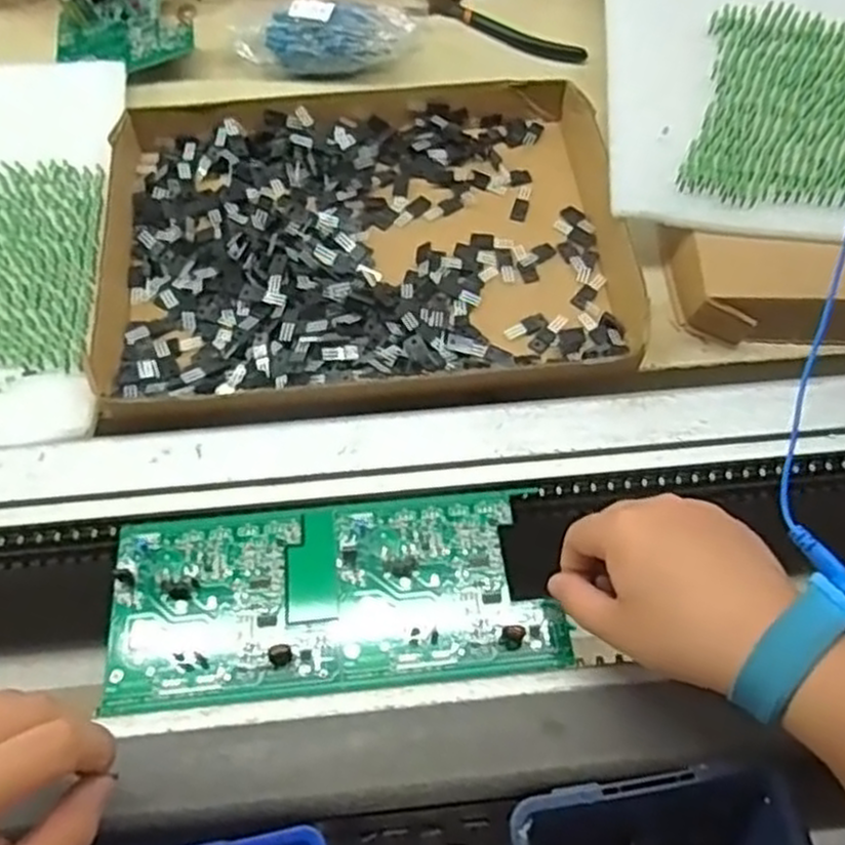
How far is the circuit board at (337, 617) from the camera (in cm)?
38.8
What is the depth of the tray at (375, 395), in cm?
49.1
